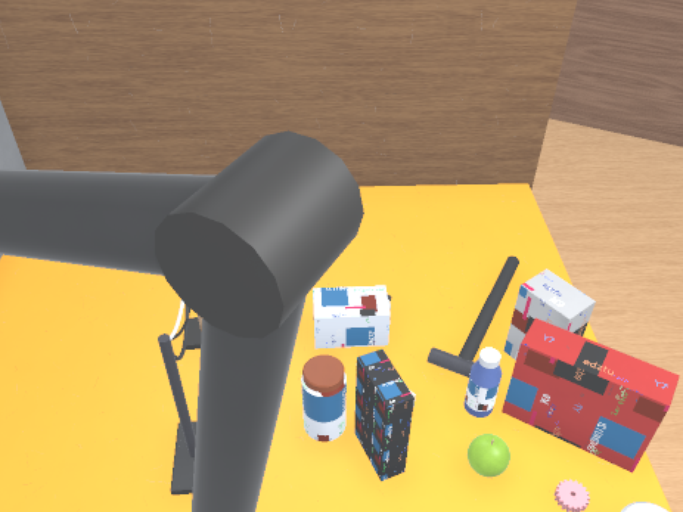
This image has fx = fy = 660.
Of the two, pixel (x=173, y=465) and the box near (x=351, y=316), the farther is the box near (x=351, y=316).
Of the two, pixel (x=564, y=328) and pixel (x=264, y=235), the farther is pixel (x=564, y=328).
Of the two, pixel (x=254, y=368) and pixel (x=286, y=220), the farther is pixel (x=254, y=368).
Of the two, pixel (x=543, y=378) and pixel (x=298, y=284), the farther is pixel (x=543, y=378).
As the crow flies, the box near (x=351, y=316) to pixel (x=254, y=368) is 80.7 cm.
